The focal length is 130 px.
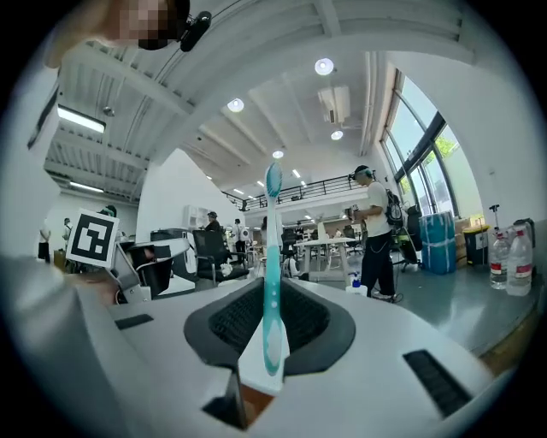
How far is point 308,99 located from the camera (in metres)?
3.595

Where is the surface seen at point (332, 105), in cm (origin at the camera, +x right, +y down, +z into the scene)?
(179.7, -349.0, 310.6)

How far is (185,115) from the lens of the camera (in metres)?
1.200

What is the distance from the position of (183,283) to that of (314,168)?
20.492ft

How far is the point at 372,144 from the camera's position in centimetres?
425.9

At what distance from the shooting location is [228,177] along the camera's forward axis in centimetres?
760.8

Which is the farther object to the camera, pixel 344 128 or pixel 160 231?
pixel 344 128

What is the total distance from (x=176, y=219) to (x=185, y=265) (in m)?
1.419

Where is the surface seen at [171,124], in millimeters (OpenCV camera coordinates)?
(-1544, -1374, 1360)

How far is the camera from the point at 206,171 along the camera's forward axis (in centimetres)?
668.5

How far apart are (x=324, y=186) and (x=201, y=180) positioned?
16.368ft

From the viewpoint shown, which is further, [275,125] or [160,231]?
[275,125]

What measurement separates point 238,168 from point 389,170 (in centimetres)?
749.5

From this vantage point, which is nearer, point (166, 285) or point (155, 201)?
point (166, 285)

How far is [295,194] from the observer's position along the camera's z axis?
21.138 feet

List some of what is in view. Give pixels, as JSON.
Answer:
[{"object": "slim teal-and-white plastic toothbrush", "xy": [271, 283]}]

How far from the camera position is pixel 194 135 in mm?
4678

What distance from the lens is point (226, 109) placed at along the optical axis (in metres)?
3.918
